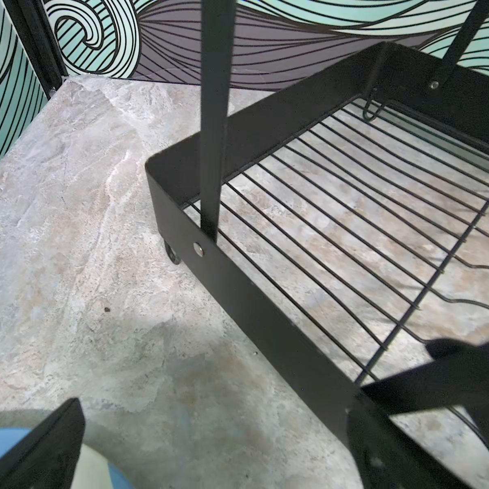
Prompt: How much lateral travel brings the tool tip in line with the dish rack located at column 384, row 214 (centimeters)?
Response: 13.6 centimeters to the right

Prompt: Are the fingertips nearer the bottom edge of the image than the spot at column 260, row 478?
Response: no

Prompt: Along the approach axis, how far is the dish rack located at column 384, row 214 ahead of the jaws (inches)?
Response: 5.7 inches

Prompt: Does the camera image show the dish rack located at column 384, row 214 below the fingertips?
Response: no

